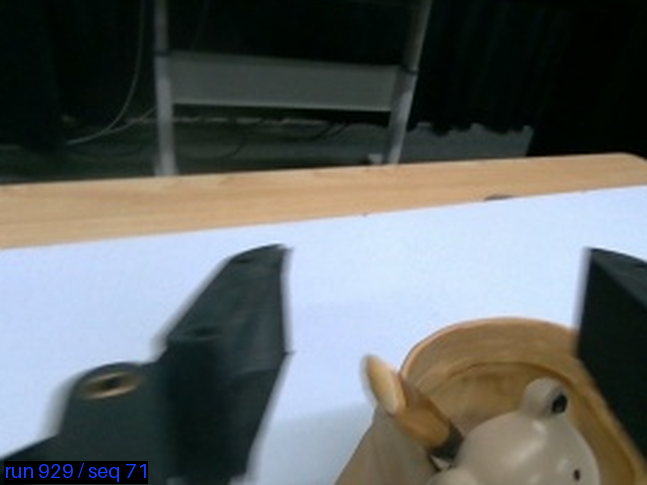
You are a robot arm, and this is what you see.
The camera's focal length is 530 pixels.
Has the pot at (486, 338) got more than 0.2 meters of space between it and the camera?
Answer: no
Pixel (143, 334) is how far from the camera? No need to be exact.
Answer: 0.24 meters
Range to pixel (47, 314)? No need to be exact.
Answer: 0.24 meters
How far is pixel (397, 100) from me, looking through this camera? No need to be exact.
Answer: 1.72 meters
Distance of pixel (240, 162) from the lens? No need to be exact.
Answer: 1.85 meters
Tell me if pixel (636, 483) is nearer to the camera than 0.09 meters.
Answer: no
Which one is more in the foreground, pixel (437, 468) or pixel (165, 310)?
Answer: pixel (437, 468)
